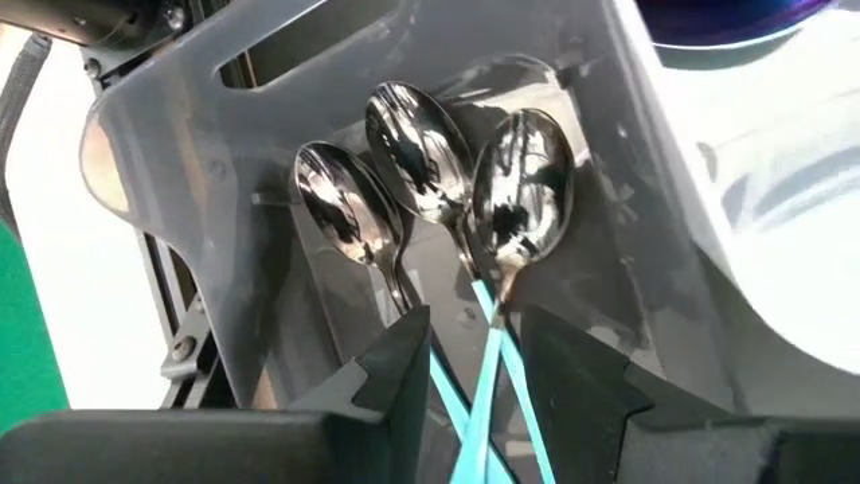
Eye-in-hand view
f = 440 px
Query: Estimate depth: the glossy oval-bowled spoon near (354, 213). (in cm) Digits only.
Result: 15.7
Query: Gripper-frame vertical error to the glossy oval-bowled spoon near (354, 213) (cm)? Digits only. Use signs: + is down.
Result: -1.3
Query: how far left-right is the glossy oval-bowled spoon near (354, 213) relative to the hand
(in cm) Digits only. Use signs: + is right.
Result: -3.9
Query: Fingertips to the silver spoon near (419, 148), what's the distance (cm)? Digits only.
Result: 6.2
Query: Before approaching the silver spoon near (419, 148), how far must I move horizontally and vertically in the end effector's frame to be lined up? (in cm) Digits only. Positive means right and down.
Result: [-1.5, -3.7]
